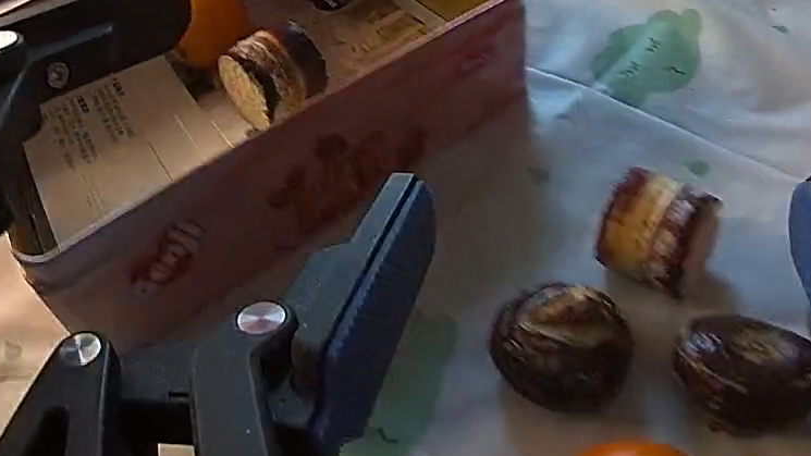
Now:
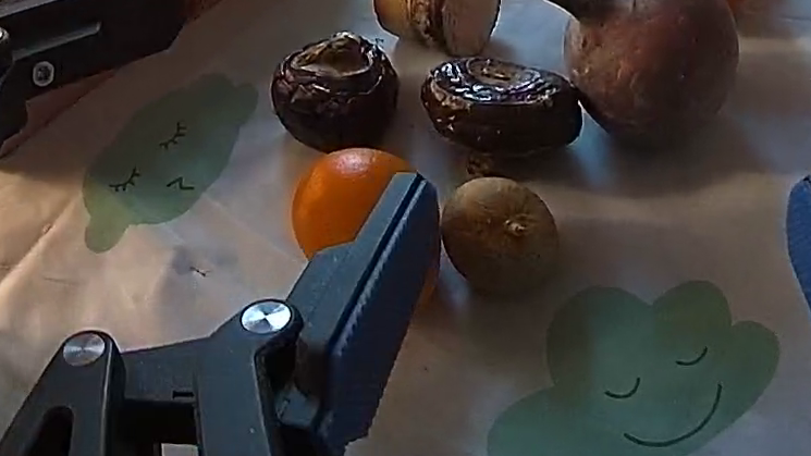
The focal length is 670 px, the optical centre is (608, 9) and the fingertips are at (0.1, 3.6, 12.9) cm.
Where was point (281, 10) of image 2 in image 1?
[465, 223]
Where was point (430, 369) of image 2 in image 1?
out of view
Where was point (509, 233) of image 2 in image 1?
out of view
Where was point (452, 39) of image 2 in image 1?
[685, 288]
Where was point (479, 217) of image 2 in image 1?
out of view
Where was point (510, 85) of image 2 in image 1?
[773, 361]
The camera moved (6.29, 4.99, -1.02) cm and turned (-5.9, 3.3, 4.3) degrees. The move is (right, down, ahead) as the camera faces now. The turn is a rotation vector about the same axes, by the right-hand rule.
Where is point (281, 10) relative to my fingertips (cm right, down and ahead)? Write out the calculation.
Same point in image 1: (465, 223)
Lens distortion: too large to triangulate
Depth by eye ≈ 22.1 cm
Right of the camera ≈ -11.8 cm
Down from the camera ≈ 0.0 cm
From the fingertips = (right, down, depth) − fingertips = (-11.8, 0.0, 22.1) − (0.1, 3.6, 12.9) = (-11.9, -3.6, 9.2) cm
Would the fingertips close on that exact spot? no
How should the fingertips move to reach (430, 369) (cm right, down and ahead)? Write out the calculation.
Same point in image 1: out of view, so can't triangulate
Depth by eye ≈ 12.7 cm
Right of the camera ≈ -3.9 cm
Down from the camera ≈ 7.8 cm
From the fingertips = (right, down, depth) − fingertips = (-3.9, 7.8, 12.7) − (0.1, 3.6, 12.9) = (-4.0, 4.2, -0.2) cm
Would the fingertips close on that exact spot? no
